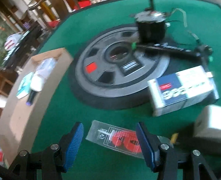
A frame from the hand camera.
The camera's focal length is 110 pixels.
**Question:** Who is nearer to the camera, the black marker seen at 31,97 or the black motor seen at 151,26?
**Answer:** the black motor

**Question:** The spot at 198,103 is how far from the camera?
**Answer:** about 11.7cm

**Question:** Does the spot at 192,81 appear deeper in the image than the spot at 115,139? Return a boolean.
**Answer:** false

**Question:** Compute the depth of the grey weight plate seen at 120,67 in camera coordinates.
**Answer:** about 19.2cm

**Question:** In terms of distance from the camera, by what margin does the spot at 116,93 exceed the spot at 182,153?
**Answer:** about 10.5cm

